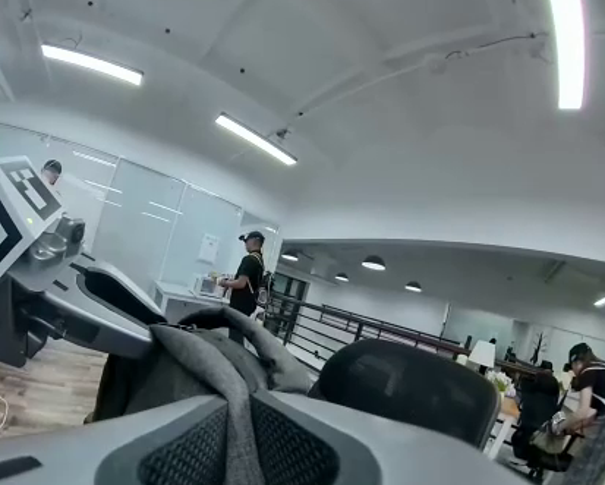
Query: Depth to point (62, 327), please. (Unit: m) Return JSON.
Result: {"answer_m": 0.09}
Query: Range to point (73, 406)? (Unit: m) Return JSON.
Result: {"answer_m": 0.66}
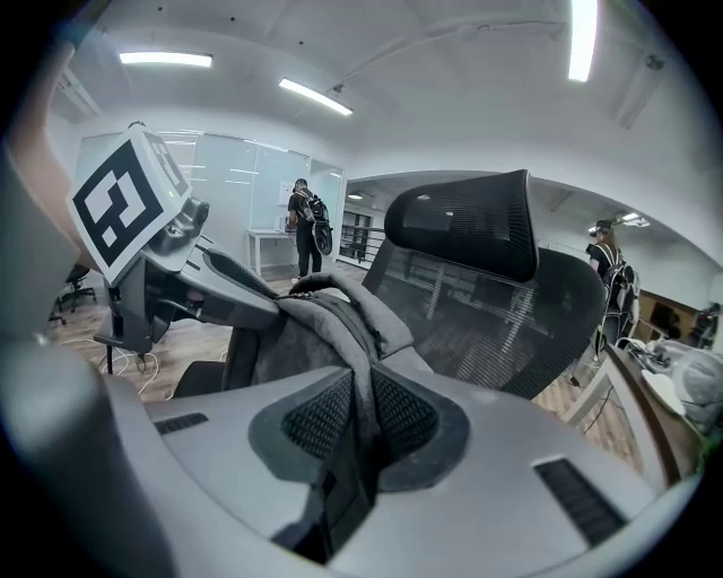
Query: Depth to point (226, 184), please. (Unit: m) Return JSON.
Result: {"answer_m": 2.23}
Query: Range to point (459, 173)? (Unit: m) Return JSON.
Result: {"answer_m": 2.36}
